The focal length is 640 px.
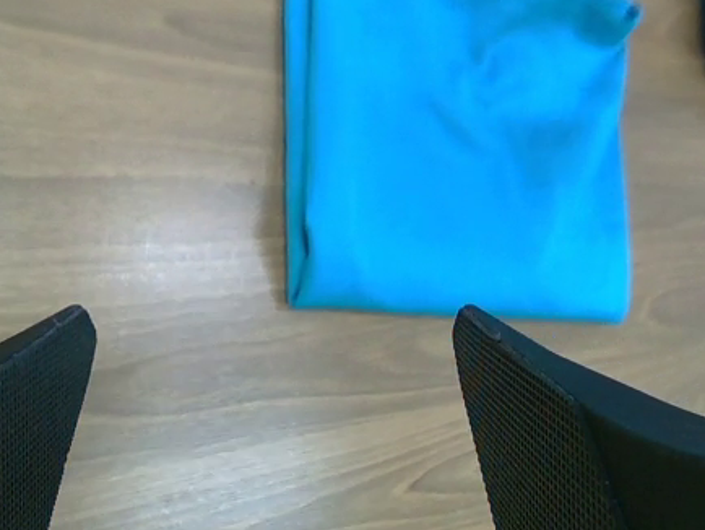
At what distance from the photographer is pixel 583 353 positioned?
391mm

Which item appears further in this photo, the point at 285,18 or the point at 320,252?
the point at 285,18

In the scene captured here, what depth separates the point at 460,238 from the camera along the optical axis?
1.016 ft

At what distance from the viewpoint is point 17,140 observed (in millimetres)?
218

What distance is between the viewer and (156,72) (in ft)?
0.82

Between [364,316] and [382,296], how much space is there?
2.1 centimetres

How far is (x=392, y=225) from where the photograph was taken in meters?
0.29

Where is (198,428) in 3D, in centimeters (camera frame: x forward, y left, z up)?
(25.0, 6.1, -6.5)

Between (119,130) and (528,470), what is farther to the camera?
(119,130)

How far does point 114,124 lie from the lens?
0.24 metres

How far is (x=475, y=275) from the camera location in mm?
313

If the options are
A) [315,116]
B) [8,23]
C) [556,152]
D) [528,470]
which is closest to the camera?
[528,470]

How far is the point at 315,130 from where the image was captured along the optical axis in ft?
0.89

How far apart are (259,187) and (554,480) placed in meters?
0.20

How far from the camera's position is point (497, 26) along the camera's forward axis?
344 millimetres

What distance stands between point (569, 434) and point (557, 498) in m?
0.01

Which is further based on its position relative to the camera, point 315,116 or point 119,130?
point 315,116

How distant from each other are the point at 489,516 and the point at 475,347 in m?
0.23

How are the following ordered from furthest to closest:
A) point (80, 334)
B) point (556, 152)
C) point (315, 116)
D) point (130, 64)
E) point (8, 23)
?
point (556, 152) → point (315, 116) → point (130, 64) → point (8, 23) → point (80, 334)

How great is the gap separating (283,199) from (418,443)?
13.5 centimetres

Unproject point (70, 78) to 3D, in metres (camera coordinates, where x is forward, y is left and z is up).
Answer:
(0.231, 0.107, 0.071)

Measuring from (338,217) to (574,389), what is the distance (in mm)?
181

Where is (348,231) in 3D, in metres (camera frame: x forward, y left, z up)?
(0.271, 0.002, 0.014)
